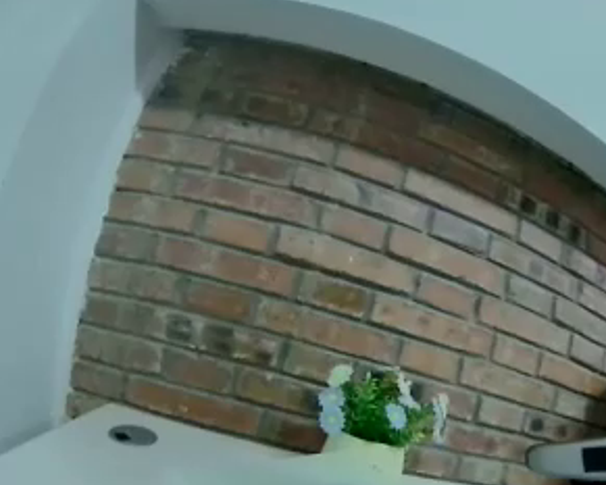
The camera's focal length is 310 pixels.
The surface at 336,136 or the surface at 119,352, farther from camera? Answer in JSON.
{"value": "surface at 336,136"}
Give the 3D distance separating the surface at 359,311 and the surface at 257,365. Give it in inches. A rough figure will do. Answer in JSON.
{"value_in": 7}
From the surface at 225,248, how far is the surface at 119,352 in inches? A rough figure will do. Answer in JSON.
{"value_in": 10}
